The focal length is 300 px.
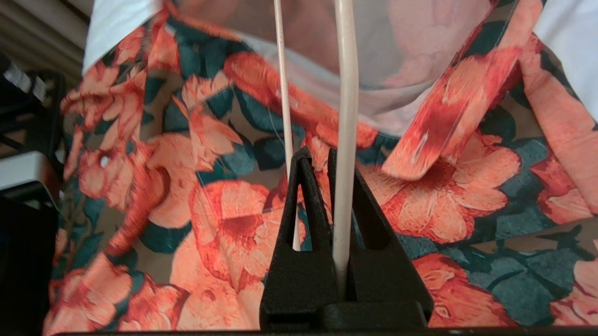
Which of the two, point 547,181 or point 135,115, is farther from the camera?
point 135,115

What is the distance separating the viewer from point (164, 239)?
266mm

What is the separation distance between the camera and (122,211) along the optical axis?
0.32 metres

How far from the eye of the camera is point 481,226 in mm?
164

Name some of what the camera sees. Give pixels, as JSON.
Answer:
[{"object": "wire", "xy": [346, 139]}]

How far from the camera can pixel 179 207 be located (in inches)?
10.71

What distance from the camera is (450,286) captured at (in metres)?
0.16

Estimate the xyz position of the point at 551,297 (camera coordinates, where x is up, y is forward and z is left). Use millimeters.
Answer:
(-60, 138, -117)

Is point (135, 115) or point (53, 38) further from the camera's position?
point (53, 38)

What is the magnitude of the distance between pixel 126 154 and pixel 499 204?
1.194 ft

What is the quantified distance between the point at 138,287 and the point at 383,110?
250 millimetres

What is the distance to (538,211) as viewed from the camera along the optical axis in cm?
15.4

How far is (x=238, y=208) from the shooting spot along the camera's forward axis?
240mm

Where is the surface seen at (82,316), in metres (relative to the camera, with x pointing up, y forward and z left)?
(-0.139, 0.279, 0.202)

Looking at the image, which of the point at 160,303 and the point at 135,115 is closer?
the point at 160,303

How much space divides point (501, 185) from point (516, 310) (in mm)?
64

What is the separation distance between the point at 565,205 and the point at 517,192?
0.02m

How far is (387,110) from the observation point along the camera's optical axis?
8.81 inches
